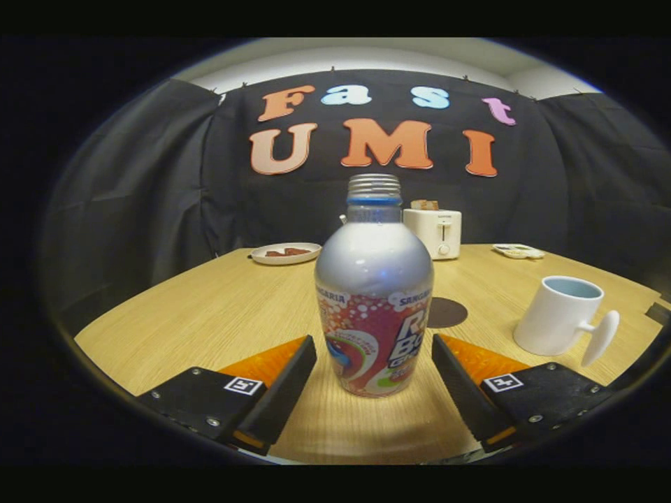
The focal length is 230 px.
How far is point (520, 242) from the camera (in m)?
0.68
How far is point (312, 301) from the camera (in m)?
0.29
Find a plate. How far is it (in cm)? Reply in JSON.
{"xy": [305, 245], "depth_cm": 59.4}
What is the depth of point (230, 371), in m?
0.09
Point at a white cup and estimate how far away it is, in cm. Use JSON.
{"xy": [553, 323], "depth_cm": 13.0}
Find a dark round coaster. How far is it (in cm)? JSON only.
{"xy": [448, 313], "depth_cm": 24.8}
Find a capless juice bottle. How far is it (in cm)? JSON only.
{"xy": [374, 260], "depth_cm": 9.8}
